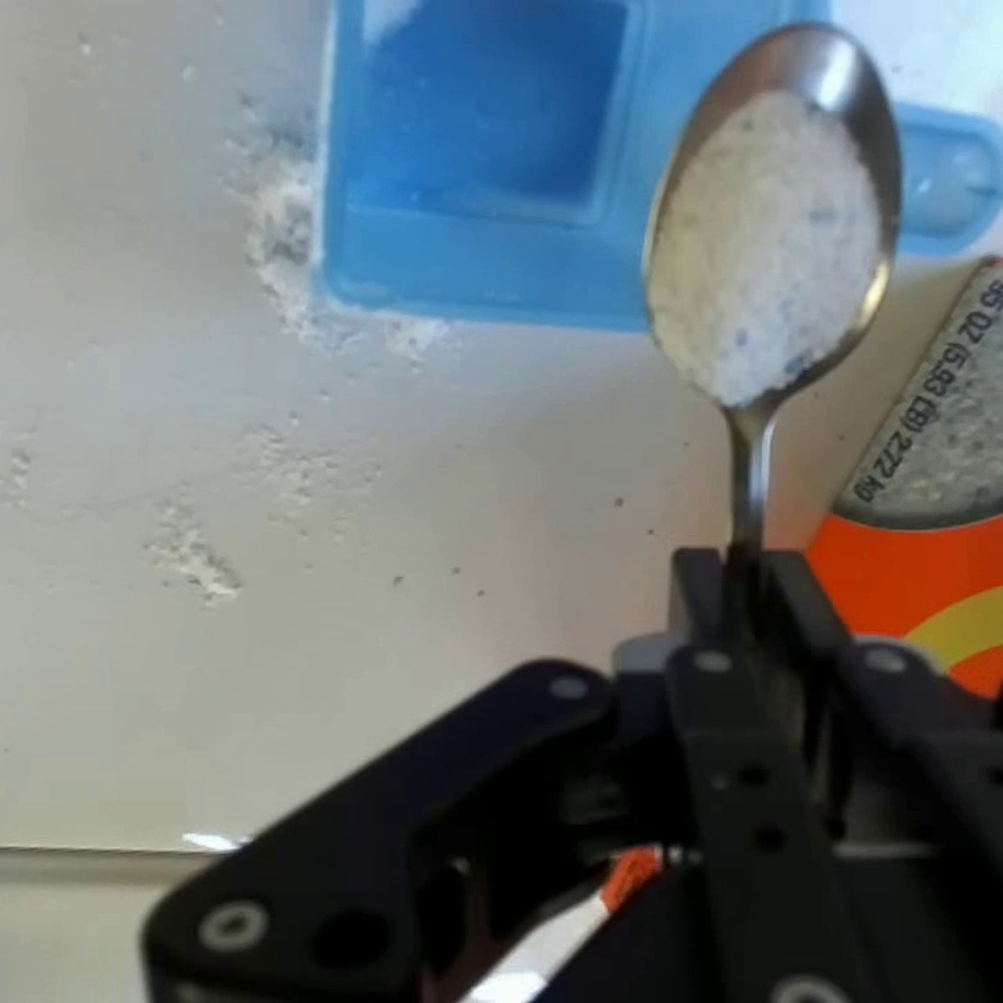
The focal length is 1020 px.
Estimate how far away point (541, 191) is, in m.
0.204
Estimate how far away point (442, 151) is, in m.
0.194
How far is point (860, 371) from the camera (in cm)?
26.2
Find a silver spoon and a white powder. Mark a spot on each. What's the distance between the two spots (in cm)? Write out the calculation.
Silver spoon: at (805, 60), depth ≈ 14.5 cm
White powder: at (762, 266), depth ≈ 15.4 cm
Difference in the image plane ≈ 2.8 cm
Depth difference = 15.4 - 14.5 = 0.9 cm
Distance = √(difference in the image plane² + depth difference²) = √(2.8² + 0.9²) = 2.9 cm
